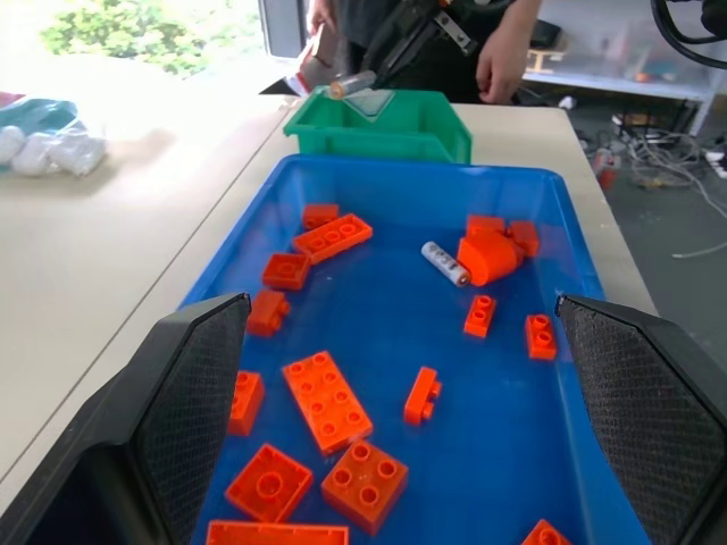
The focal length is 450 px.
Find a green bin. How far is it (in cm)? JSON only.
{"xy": [417, 112], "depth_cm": 49.5}
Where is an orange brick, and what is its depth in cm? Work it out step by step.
Position in the image: (365, 485)
Edge pixels: (343, 515), (387, 455)
Size in pixels = √((387 - 343)² + (515 - 455)²) = 74 px
Actual size ≈ 3.3 cm
Distance from the camera = focal length × actual size / size in pixels = 450 × 3.3 / 74 = 20.1 cm
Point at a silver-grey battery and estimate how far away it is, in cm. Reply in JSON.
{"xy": [448, 266], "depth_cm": 33.8}
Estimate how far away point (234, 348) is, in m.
0.092
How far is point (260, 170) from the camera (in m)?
0.504
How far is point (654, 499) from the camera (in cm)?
6.8
